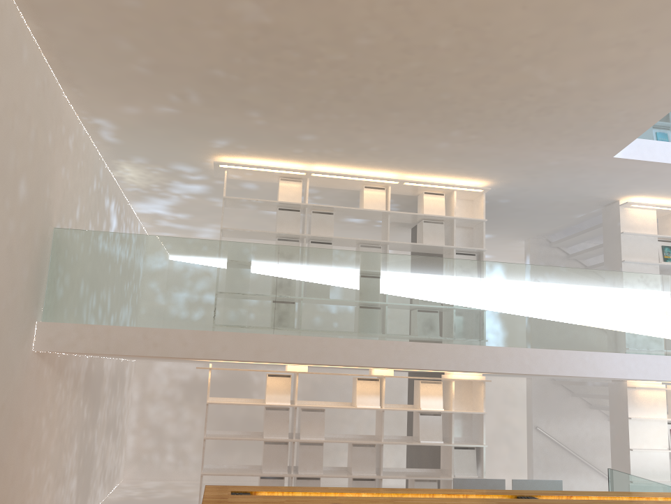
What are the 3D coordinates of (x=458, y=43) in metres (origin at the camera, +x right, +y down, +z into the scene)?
(0.84, -1.42, 4.23)

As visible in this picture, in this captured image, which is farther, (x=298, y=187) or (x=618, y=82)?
(x=298, y=187)

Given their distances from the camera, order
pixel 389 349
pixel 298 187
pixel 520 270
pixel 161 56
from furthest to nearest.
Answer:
pixel 298 187, pixel 520 270, pixel 389 349, pixel 161 56

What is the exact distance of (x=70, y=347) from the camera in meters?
4.76

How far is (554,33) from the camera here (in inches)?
161

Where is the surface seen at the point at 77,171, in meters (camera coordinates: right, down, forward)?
(-2.34, -0.73, 5.61)

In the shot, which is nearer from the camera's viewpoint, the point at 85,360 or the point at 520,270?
the point at 520,270

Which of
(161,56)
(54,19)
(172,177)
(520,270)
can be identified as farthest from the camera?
(172,177)

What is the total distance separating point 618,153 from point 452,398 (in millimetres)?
2921

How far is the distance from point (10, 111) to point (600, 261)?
27.2 ft

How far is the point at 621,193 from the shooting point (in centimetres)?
699

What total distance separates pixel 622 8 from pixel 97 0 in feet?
10.6

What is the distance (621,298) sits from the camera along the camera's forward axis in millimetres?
5751

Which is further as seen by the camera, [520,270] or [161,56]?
[520,270]

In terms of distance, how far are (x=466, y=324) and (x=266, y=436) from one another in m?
2.28

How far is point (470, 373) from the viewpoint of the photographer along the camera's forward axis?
21.4 ft

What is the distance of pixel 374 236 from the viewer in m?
9.68

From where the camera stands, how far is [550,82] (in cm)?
466

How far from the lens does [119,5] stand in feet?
12.8

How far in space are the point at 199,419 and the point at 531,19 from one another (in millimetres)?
8007

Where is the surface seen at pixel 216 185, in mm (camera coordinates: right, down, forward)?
(-1411, -788, 7368)

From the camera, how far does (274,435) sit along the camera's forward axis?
20.0ft

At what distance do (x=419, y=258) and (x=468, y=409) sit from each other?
2.20m
